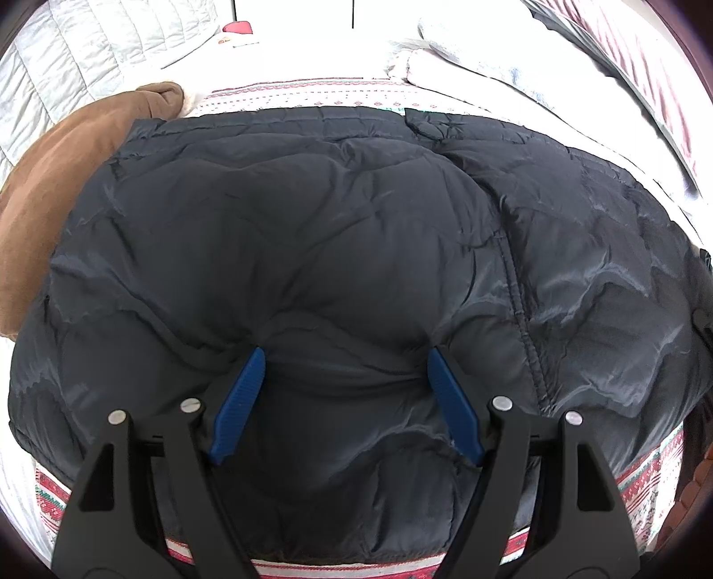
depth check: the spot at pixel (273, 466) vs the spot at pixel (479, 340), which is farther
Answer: Probably the spot at pixel (479, 340).
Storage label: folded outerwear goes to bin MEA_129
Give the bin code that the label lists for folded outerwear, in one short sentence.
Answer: Folded outerwear goes to bin MEA_129.
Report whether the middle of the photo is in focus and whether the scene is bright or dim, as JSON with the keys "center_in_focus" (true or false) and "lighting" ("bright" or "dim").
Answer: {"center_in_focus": true, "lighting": "bright"}
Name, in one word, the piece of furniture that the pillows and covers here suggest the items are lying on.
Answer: Bed
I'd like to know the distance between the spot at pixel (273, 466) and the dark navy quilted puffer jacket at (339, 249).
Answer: roughly 9.8 centimeters
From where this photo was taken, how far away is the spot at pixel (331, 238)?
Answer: About 12.6 centimeters from the camera.
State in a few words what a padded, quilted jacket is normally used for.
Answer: Keeping warm in cold weather
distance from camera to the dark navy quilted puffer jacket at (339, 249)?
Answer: 12.3 centimeters.
